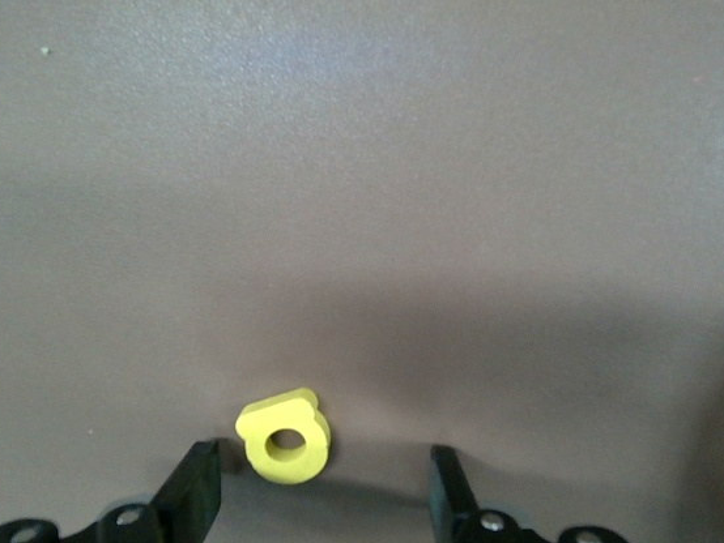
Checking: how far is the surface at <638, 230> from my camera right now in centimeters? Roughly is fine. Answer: The camera is 14 cm from the surface at <638, 230>.
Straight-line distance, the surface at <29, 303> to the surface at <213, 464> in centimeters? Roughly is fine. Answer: Around 7 cm, point to point.
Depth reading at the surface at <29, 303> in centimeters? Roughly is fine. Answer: Estimated at 15 cm.
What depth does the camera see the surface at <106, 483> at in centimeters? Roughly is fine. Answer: Depth: 16 cm.
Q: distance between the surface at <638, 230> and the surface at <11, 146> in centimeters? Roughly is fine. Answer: Best guess: 18 cm.
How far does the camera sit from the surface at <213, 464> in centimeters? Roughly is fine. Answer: Approximately 15 cm.
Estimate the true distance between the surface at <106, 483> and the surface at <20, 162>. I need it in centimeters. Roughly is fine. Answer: The distance is about 10 cm.
